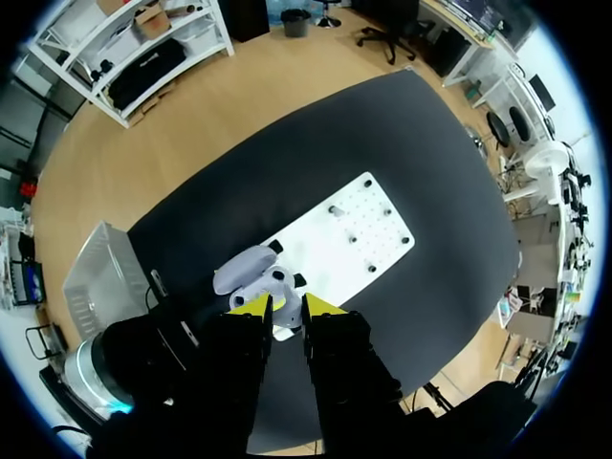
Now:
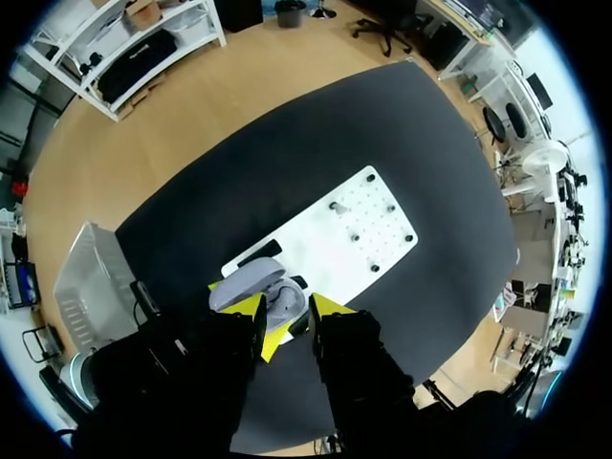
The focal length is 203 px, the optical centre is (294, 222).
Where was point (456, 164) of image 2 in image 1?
[454, 170]
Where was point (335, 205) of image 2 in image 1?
[333, 208]
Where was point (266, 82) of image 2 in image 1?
[273, 92]
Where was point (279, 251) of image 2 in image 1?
[281, 250]
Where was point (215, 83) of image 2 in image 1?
[224, 92]
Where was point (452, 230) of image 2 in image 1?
[450, 234]
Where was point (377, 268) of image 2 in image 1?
[374, 269]
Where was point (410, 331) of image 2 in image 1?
[408, 332]
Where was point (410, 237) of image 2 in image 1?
[407, 239]
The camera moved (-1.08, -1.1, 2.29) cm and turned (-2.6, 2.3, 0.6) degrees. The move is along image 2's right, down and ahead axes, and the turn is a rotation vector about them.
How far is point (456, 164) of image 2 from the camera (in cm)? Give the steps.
Match in image 1: (454, 170)
Lens distortion: too large to triangulate
Depth ~ 32.9 cm
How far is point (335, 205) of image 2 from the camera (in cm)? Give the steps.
Match in image 1: (333, 208)
Lens distortion: small
Corrected for the turn = (333, 208) rotated by (2.6, -2.3, -0.6) degrees = (325, 198)
Parallax in x = 325 - 335 = -10 px
Pixels from centre = 325 - 294 = 31 px
Depth = (focal length * move right - pixels from centre * move ahead) / parallax = (203 * (-1.08) - 31 * 2.29) / (-10) = (-219.24 - 70.99) / (-10) = -290.23 / (-10) = 29.0 cm
